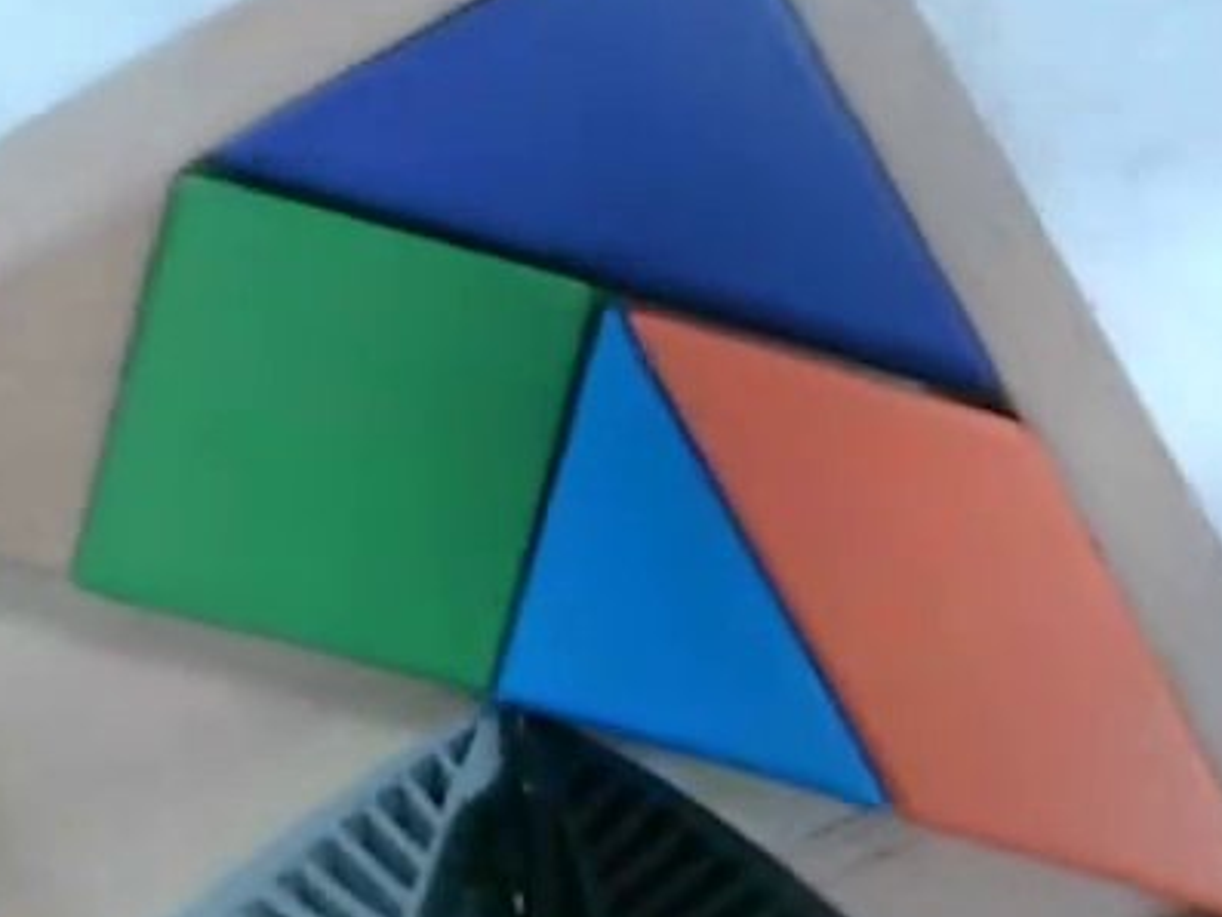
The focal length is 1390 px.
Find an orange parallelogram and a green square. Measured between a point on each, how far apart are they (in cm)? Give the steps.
Orange parallelogram: pixel (952, 598), depth ≈ 12.1 cm
Green square: pixel (333, 429), depth ≈ 12.0 cm
Difference across the image ≈ 5.6 cm
Depth difference = 12.1 − 12.0 = 0.1 cm
Straight-line distance = √(difference across the image² + depth difference²) = √(5.6² + 0.1²) = 5.6 cm
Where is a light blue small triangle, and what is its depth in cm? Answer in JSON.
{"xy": [647, 586], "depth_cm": 12.0}
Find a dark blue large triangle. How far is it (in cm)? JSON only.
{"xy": [629, 143], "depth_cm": 12.1}
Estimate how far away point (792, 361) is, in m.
0.12
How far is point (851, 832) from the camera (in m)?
0.13
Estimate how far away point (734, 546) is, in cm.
12.0
